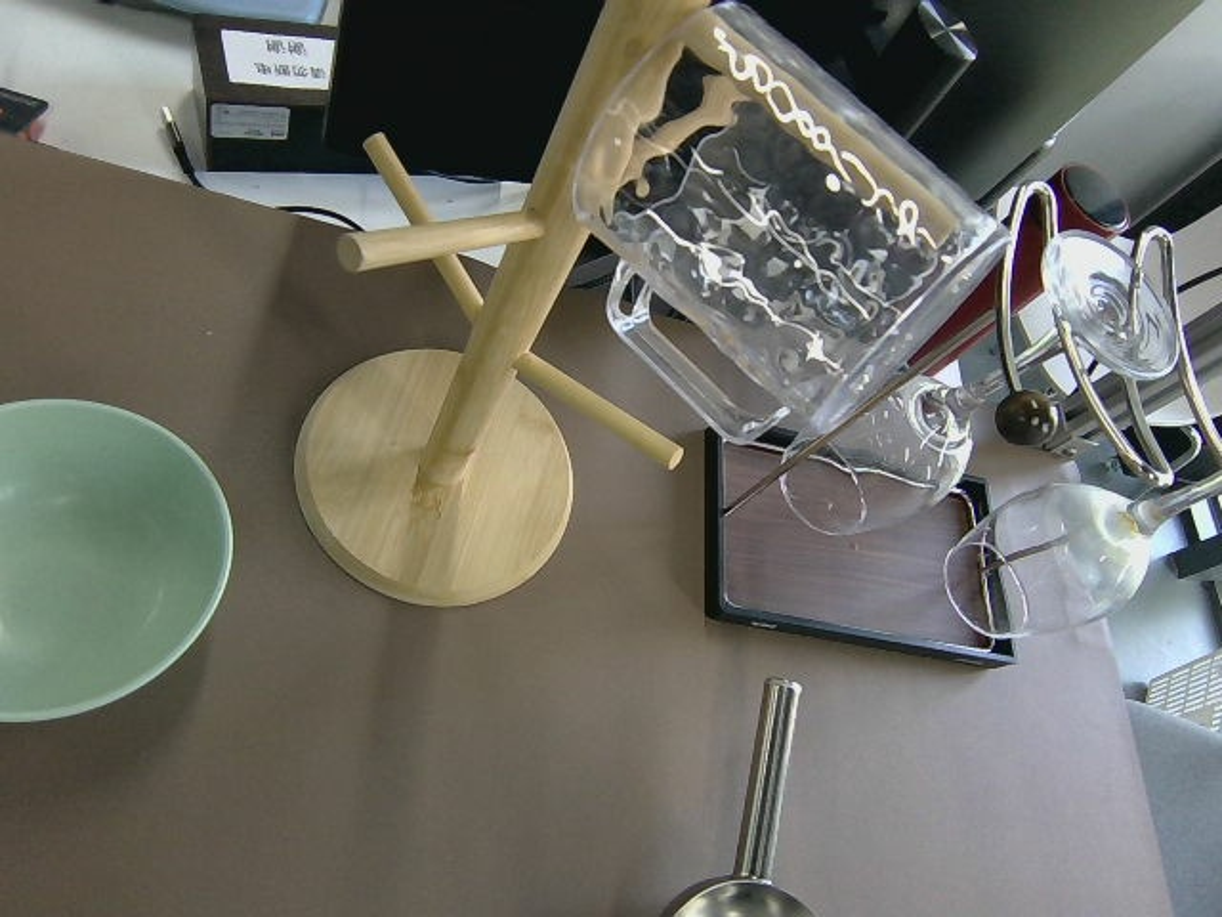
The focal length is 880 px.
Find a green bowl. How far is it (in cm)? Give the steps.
Position in the image: (117, 530)
Edge pixels: (116, 407), (116, 698)
Size in the image = 698 - 407 = 291 px
Real size: about 12.4 cm
Depth = focal length * real size / size in the image = 880 * 12.4 / 291 = 37.5 cm
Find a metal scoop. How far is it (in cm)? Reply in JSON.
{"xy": [770, 763], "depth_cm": 42.7}
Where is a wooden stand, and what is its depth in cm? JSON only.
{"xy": [430, 467], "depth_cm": 45.5}
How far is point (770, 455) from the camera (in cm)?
56.8
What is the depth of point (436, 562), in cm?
45.3
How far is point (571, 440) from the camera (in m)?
0.529
